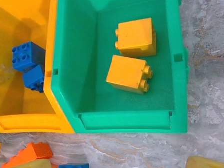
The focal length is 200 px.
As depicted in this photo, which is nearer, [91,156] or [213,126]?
[213,126]

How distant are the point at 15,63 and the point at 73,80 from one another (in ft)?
0.348

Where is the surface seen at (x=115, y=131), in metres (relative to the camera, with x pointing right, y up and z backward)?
(0.004, -0.050, -0.201)

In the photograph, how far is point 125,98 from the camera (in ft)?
0.777

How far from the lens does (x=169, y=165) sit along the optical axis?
0.204 m

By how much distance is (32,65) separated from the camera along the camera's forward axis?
265 mm

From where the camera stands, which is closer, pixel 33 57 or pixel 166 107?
pixel 166 107

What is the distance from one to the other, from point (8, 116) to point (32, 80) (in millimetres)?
54

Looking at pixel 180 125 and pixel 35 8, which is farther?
pixel 35 8

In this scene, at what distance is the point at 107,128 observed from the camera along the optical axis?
203 millimetres

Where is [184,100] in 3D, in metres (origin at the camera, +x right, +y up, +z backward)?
(0.059, -0.013, -0.156)

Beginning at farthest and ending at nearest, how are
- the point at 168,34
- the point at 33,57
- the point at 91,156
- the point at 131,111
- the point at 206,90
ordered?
the point at 33,57, the point at 91,156, the point at 206,90, the point at 131,111, the point at 168,34

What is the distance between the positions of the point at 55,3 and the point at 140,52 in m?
0.107

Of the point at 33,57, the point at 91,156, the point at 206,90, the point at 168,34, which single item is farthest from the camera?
the point at 33,57

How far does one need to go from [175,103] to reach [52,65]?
0.121 meters

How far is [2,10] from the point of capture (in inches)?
10.84

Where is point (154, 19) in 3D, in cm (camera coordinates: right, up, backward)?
(5.3, 8.1, -24.7)

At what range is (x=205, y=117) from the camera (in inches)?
7.96

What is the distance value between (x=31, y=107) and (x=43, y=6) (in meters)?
0.143

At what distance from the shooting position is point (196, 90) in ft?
0.696

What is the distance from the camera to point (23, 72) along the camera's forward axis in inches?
10.82

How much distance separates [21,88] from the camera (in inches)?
11.54

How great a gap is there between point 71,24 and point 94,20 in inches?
2.56
